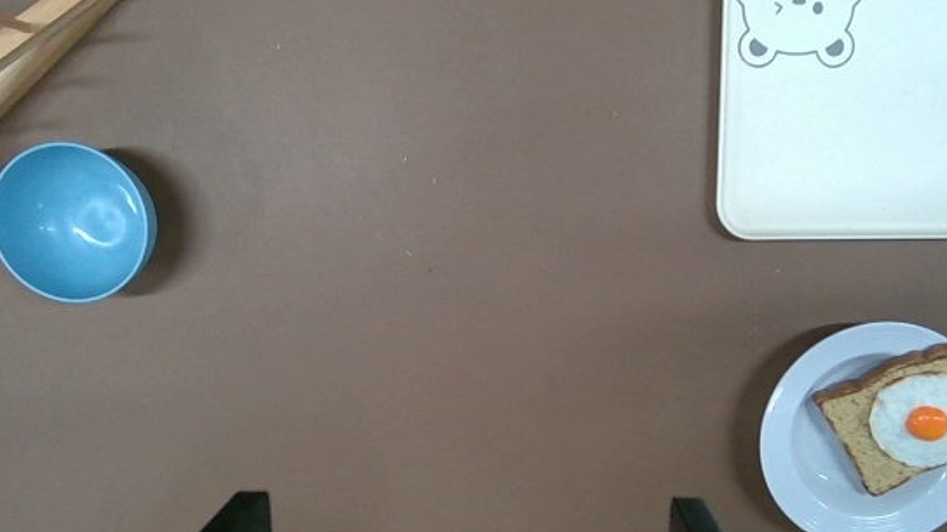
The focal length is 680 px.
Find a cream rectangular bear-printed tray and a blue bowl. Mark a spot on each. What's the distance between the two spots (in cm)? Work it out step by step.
Cream rectangular bear-printed tray: at (895, 96), depth ≈ 60.9 cm
Blue bowl: at (74, 218), depth ≈ 60.2 cm
Difference in the image plane ≈ 75.0 cm
Depth difference = 60.9 - 60.2 = 0.7 cm
Straight-line distance = √(difference in the image plane² + depth difference²) = √(75.0² + 0.7²) = 75.0 cm
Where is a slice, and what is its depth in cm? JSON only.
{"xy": [848, 403], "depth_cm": 59.5}
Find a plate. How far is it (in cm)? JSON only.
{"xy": [813, 480], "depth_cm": 64.0}
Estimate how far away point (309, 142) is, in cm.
60.7
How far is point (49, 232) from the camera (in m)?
0.598
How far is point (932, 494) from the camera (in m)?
0.639
